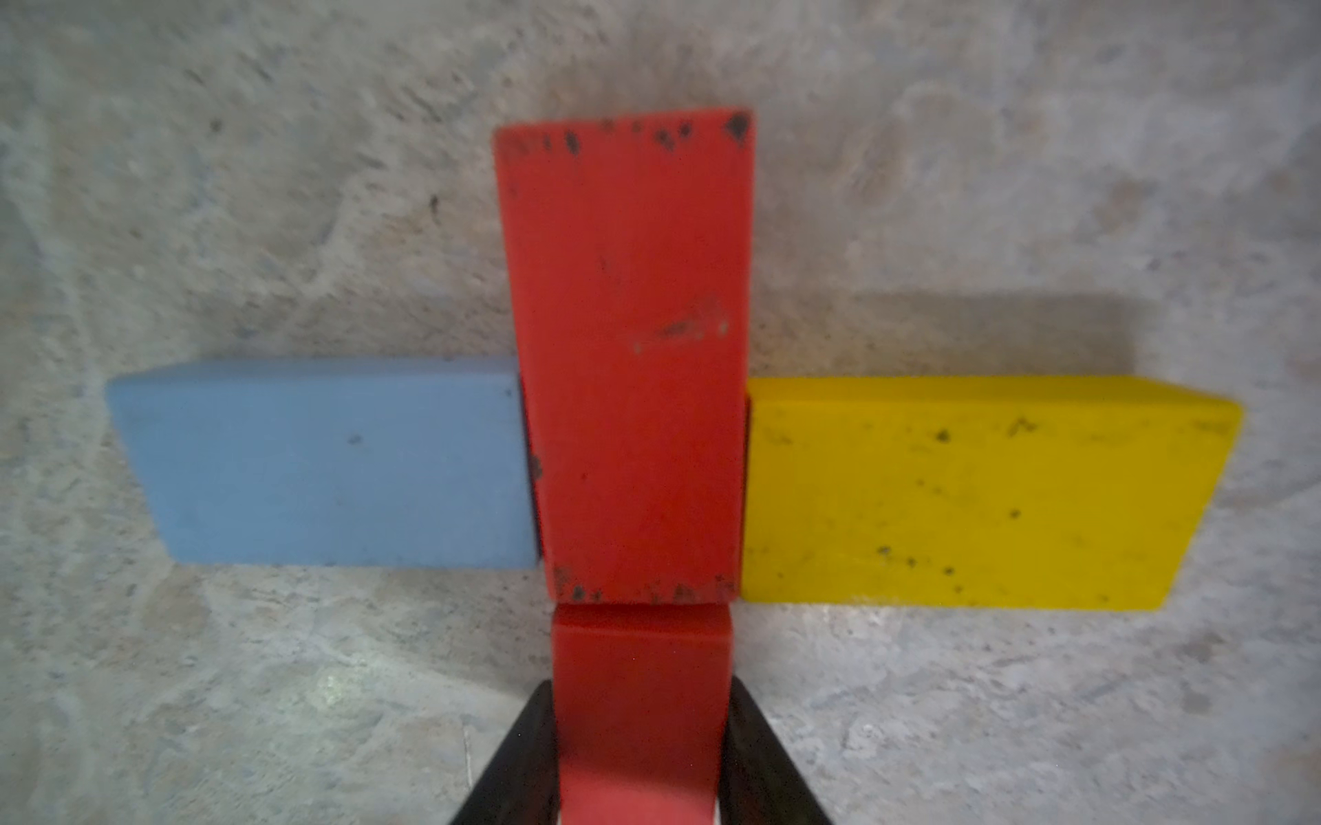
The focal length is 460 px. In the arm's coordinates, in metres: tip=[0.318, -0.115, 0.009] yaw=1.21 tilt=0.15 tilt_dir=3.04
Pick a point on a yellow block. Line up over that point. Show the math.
Yellow block: at (986, 492)
Going straight down, the gripper lands at: (642, 692)
Gap right in the picture ≈ 0.048 m
Gap up in the picture ≈ 0.050 m
Picture right, in the arm's axes = (cos(yaw), sin(yaw)) = (cos(1.21), sin(1.21)) = (0.353, 0.936)
Picture up, in the arm's axes = (-sin(yaw), cos(yaw)) = (-0.936, 0.353)
Move = gap right × picture right + gap up × picture up = 0.048 × (0.353, 0.936) + 0.050 × (-0.936, 0.353) = (-0.030, 0.063) m
Goal = tip + move = (0.318, -0.115) + (-0.030, 0.063) = (0.288, -0.052) m
Distance to move = √((-0.030)² + 0.063²) = 0.070 m
Already lined up (within 0.02 m)? 0.070 ≥ 0.02, so no
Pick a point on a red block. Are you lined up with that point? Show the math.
Red block: at (644, 700)
Going straight down, the gripper lands at: (642, 692)
Gap right in the picture ≈ 0.002 m
Gap up in the picture ≈ 0.015 m
Picture right, in the arm's axes = (cos(yaw), sin(yaw)) = (cos(1.21), sin(1.21)) = (0.353, 0.936)
Picture up, in the arm's axes = (-sin(yaw), cos(yaw)) = (-0.936, 0.353)
Move = gap right × picture right + gap up × picture up = 0.002 × (0.353, 0.936) + 0.015 × (-0.936, 0.353) = (-0.013, 0.007) m
Goal = tip + move = (0.318, -0.115) + (-0.013, 0.007) = (0.305, -0.108) m
Distance to move = √((-0.013)² + 0.007²) = 0.015 m
Lined up (within 0.02 m)? 0.015 < 0.02, so yes
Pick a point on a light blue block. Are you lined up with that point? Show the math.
Light blue block: at (322, 465)
Going straight down, the gripper lands at: (642, 692)
Gap right in the picture ≈ -0.045 m
Gap up in the picture ≈ 0.052 m
Picture right, in the arm's axes = (cos(yaw), sin(yaw)) = (cos(1.21), sin(1.21)) = (0.353, 0.936)
Picture up, in the arm's axes = (-sin(yaw), cos(yaw)) = (-0.936, 0.353)
Move = gap right × picture right + gap up × picture up = -0.045 × (0.353, 0.936) + 0.052 × (-0.936, 0.353) = (-0.065, -0.024) m
Goal = tip + move = (0.318, -0.115) + (-0.065, -0.024) = (0.253, -0.139) m
Distance to move = √((-0.065)² + (-0.024)²) = 0.069 m
Lined up (within 0.02 m)? 0.069 ≥ 0.02, so no
